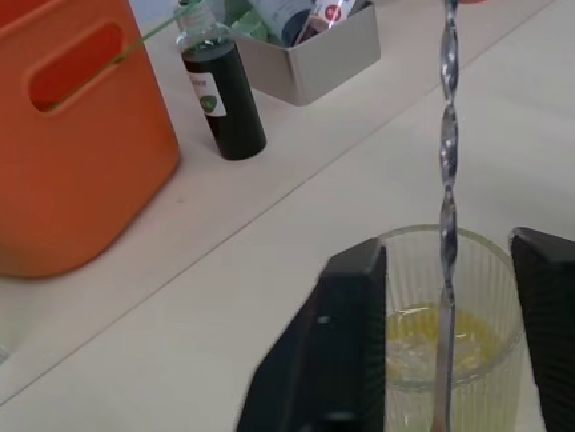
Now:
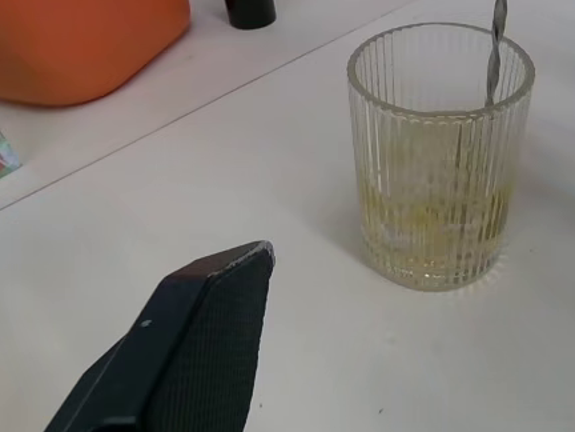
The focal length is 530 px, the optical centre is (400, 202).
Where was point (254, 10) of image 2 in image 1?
[243, 143]
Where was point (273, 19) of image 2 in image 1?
[264, 145]
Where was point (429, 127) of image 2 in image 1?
[411, 393]
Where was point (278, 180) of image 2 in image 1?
hidden
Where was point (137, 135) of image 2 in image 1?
[128, 304]
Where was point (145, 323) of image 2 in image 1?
on the gripper
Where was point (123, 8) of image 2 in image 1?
[106, 170]
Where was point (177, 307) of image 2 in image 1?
on the gripper
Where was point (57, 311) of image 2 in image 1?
out of view
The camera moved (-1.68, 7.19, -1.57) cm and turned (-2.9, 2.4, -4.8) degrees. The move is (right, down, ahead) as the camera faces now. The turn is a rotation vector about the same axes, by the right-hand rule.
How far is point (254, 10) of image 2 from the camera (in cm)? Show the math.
Same point in image 1: (243, 143)
Lens distortion: small
With the camera's turn undone = (243, 143) rotated by (2.9, -2.4, 4.8) degrees = (224, 101)
Disparity in y = 101 - 10 = 91 px
Pixels from centre = 101 - 202 = -101 px
Depth = (focal length * move down - pixels from centre * move ahead) / disparity = (530 * 7.19 - (-101) * (-1.57)) / 91 = (3810.7 - 158.57) / 91 = 3652.13 / 91 = 40.1 cm
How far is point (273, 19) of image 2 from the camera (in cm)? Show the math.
Same point in image 1: (264, 145)
Lens distortion: small
With the camera's turn undone = (264, 145) rotated by (2.9, -2.4, 4.8) degrees = (246, 105)
Disparity in y = 105 - 19 = 86 px
Pixels from centre = 105 - 202 = -97 px
Depth = (focal length * move down - pixels from centre * move ahead) / disparity = (530 * 7.19 - (-97) * (-1.57)) / 86 = (3810.7 - 152.29) / 86 = 3658.41 / 86 = 42.5 cm
